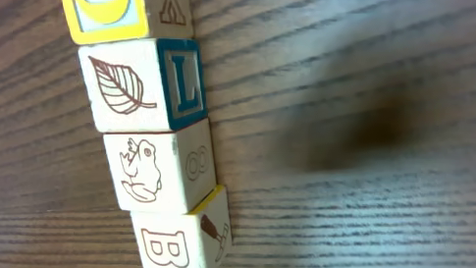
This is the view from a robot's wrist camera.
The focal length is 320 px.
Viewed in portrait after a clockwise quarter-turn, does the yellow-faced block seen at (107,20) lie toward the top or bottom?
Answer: top
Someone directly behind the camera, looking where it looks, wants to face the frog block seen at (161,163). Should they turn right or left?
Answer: left
